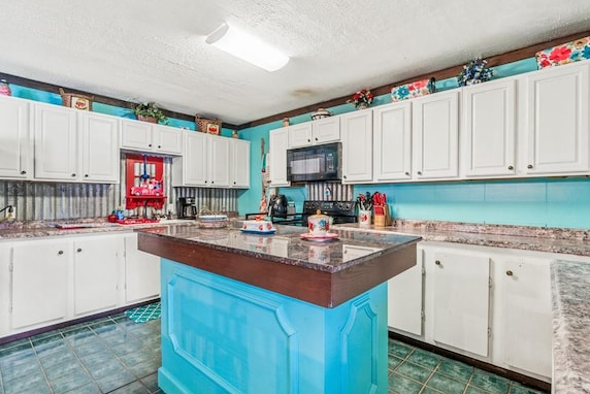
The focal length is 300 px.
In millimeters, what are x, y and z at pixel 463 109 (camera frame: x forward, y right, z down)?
(2573, 1433, -736)

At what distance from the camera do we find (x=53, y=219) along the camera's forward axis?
11.0ft

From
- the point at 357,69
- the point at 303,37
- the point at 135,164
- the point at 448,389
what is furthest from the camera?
the point at 135,164

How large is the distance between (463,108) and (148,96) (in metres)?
3.47

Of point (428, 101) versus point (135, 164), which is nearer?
point (428, 101)

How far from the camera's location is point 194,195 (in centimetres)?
464

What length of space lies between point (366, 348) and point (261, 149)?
387 centimetres

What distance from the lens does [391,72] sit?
304cm

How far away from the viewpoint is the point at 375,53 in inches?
104

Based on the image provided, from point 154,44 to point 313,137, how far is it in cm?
190

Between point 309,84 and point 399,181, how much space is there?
4.72 feet

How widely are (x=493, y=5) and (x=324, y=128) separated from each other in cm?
191

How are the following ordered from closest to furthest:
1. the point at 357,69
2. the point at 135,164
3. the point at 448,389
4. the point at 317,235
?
the point at 317,235 → the point at 448,389 → the point at 357,69 → the point at 135,164

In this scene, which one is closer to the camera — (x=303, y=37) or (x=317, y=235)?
(x=317, y=235)

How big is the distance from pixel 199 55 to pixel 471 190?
2737 millimetres

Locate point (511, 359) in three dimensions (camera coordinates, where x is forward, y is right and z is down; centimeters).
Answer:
(206, 151, 114)

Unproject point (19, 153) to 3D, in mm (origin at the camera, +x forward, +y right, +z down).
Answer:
(2909, -2643, -416)

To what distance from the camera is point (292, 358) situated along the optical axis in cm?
123

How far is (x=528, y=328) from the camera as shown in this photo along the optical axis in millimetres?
2005

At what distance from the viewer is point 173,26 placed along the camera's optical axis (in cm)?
223

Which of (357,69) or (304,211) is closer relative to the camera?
(357,69)

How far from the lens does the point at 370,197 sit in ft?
11.2

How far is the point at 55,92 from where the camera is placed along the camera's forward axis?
337 centimetres
